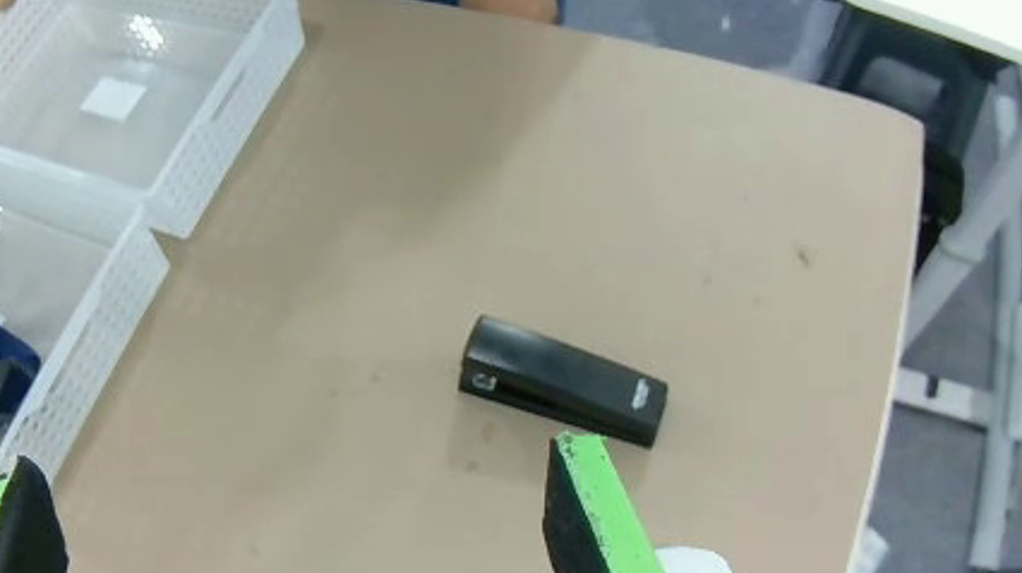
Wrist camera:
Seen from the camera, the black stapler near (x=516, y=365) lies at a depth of 45.7cm.
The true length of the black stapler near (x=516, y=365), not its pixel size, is 11.0cm.
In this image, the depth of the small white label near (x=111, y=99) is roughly 68.1cm.
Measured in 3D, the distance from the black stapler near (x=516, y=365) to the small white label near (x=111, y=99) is 41.4cm.
